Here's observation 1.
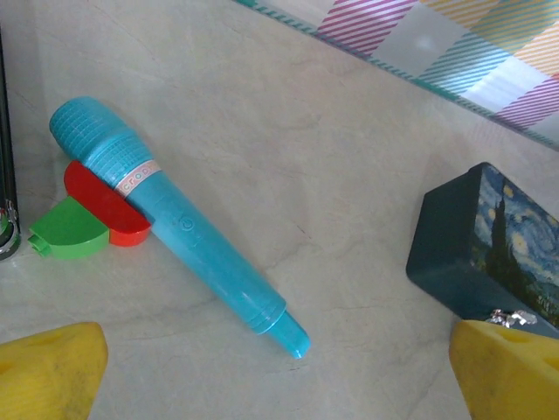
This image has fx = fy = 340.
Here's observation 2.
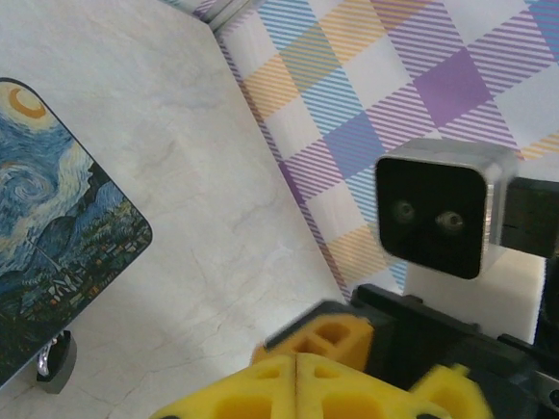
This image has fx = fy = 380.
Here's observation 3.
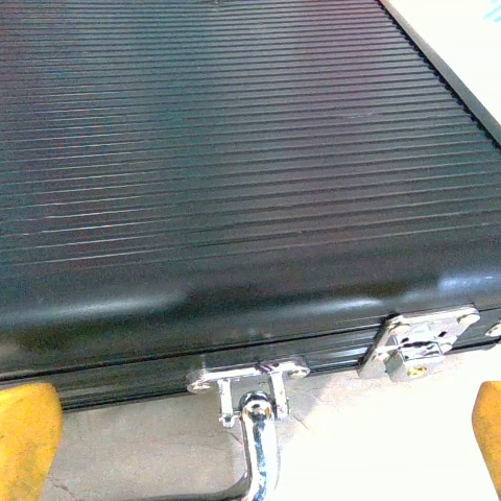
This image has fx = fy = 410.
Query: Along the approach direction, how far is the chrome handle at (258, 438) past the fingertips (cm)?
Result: 1.1 centimeters
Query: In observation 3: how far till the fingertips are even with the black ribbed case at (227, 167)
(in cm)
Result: 5.3 centimeters
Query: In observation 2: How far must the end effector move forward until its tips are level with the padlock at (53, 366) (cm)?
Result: 9.5 centimeters
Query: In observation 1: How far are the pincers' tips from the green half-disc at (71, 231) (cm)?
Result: 16.4 centimeters
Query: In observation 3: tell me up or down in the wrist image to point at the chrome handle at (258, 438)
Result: down
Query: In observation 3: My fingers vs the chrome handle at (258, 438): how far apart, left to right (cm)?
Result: left: 0.2 centimeters
